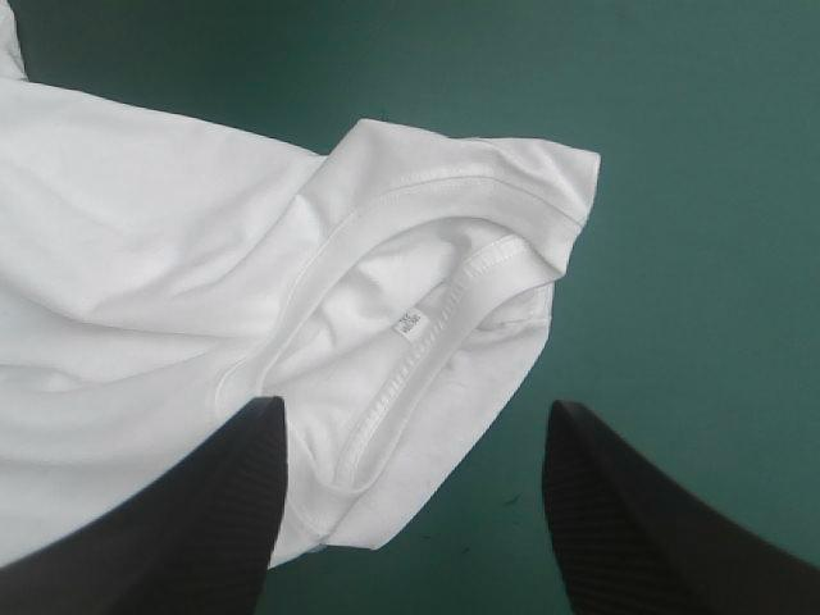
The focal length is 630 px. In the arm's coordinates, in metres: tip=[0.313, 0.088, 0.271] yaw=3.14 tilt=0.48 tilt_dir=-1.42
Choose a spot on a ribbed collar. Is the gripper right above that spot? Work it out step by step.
Ribbed collar: at (383, 397)
Spot straight below the gripper: (439, 386)
Error right in the image ≈ -0.026 m
Error up in the image ≈ -0.005 m
Image right, in the arm's axes = (cos(yaw), sin(yaw)) = (cos(3.14), sin(3.14)) = (-1.000, 0.002)
Image up, in the arm's axes = (-sin(yaw), cos(yaw)) = (-0.002, -1.000)
Move = error right × image right + error up × image up = -0.026 × (-1.000, 0.002) + (-0.005) × (-0.002, -1.000) = (0.026, 0.005) m
New position = tip + move = (0.313, 0.088) + (0.026, 0.005) = (0.339, 0.093) m
Length of the move = √(0.026² + 0.005²) = 0.026 m
Lined up (within 0.02 m)? 0.026 ≥ 0.02, so no
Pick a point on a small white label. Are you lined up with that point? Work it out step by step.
Small white label: at (406, 322)
Spot straight below the gripper: (439, 386)
Error right in the image ≈ -0.016 m
Error up in the image ≈ 0.031 m
Image right, in the arm's axes = (cos(yaw), sin(yaw)) = (cos(3.14), sin(3.14)) = (-1.000, 0.002)
Image up, in the arm's axes = (-sin(yaw), cos(yaw)) = (-0.002, -1.000)
Move = error right × image right + error up × image up = -0.016 × (-1.000, 0.002) + 0.031 × (-0.002, -1.000) = (0.016, -0.031) m
New position = tip + move = (0.313, 0.088) + (0.016, -0.031) = (0.329, 0.057) m
Length of the move = √(0.016² + (-0.031)²) = 0.035 m
Lined up (within 0.02 m)? 0.035 ≥ 0.02, so no
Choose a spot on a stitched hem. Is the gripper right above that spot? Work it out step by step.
Stitched hem: at (508, 203)
Spot straight below the gripper: (439, 386)
Error right in the image ≈ 0.030 m
Error up in the image ≈ 0.085 m
Image right, in the arm's axes = (cos(yaw), sin(yaw)) = (cos(3.14), sin(3.14)) = (-1.000, 0.002)
Image up, in the arm's axes = (-sin(yaw), cos(yaw)) = (-0.002, -1.000)
Move = error right × image right + error up × image up = 0.030 × (-1.000, 0.002) + 0.085 × (-0.002, -1.000) = (-0.030, -0.085) m
New position = tip + move = (0.313, 0.088) + (-0.030, -0.085) = (0.283, 0.003) m
Length of the move = √((-0.030)² + (-0.085)²) = 0.090 m
Lined up (within 0.02 m)? 0.090 ≥ 0.02, so no
